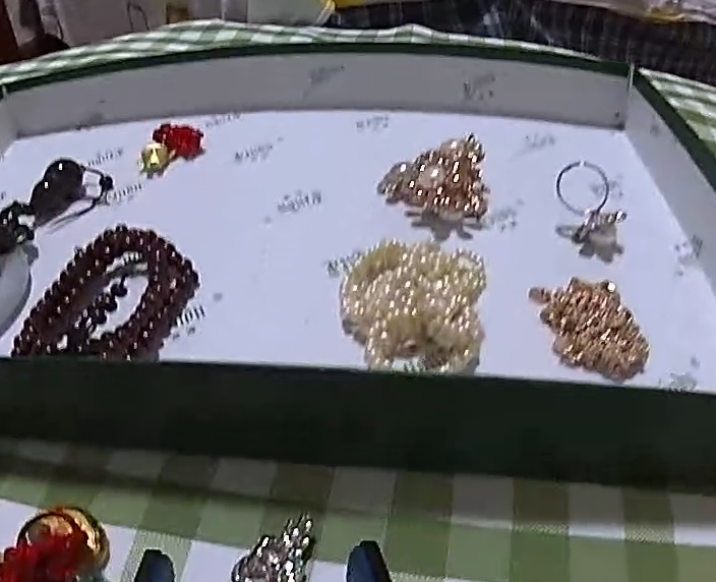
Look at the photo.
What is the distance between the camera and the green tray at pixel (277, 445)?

The green tray at pixel (277, 445) sits about 14.1 centimeters away.

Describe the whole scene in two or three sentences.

A shallow open box with dark green outer sides and a white printed interior sits on a checked cloth. Inside are separate piles of beaded jewellery, including dark red, cream and coppery-gold beads, along with a thin ring-shaped item and a small red and gold piece. More shiny and red items lie in front of the box, near the bottom edge of the view.

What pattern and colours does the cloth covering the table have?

Green and white checks

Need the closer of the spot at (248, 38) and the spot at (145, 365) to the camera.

Should be the spot at (145, 365).

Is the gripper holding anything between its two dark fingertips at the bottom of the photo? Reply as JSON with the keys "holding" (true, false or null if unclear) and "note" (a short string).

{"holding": null, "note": "A shiny silvery item appears between the fingertips, but no clear contact is visible"}

